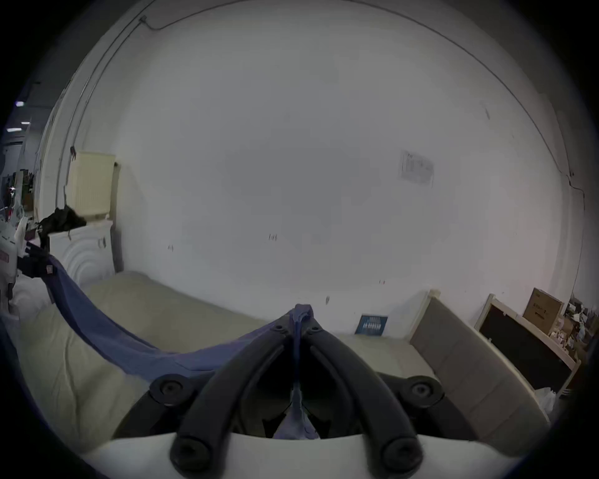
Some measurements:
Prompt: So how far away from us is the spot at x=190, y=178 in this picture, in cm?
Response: Around 81.8cm.

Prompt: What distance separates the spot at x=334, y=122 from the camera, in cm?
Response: 74.0cm from the camera.

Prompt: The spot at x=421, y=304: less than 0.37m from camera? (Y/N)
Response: N

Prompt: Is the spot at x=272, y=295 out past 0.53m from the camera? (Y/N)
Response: Y

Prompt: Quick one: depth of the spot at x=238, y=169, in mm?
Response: 802mm, roughly.

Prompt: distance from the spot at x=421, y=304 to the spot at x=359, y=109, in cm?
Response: I get 116.1cm.

